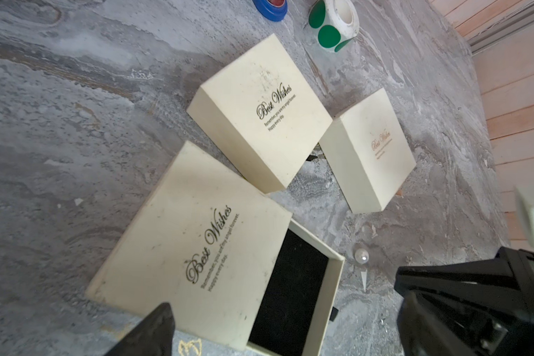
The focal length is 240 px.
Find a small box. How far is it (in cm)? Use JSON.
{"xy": [258, 109], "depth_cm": 15.6}
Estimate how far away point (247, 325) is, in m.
0.127
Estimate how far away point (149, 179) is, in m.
0.144
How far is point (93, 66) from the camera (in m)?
0.138
